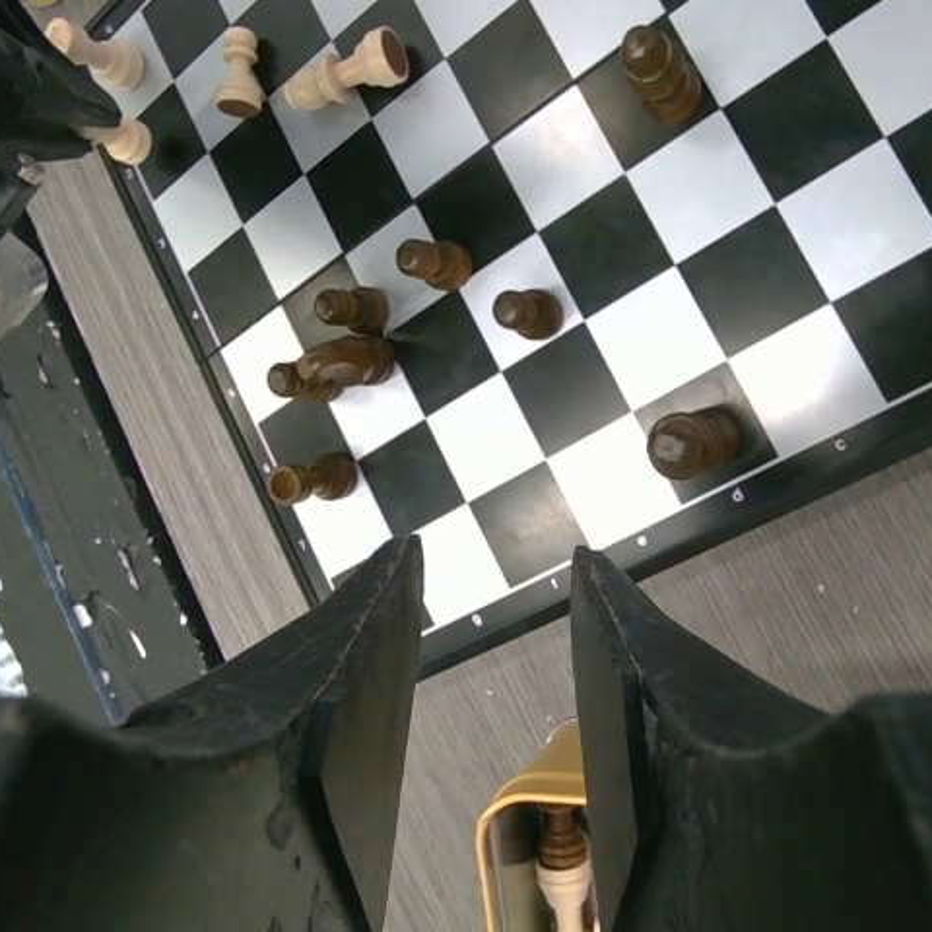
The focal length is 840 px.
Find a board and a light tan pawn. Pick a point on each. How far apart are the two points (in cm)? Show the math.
Board: at (797, 286), depth ≈ 23.3 cm
Light tan pawn: at (323, 86), depth ≈ 27.1 cm
Gap across the image ≈ 15.8 cm
Depth gap = 27.1 - 23.3 = 3.8 cm
Straight-line distance = sqrt(gap across the image^2 + depth gap^2) = sqrt(15.8^2 + 3.8^2) = 16.3 cm
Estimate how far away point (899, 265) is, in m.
0.223
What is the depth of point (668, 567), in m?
0.258
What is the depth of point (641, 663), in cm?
9.0
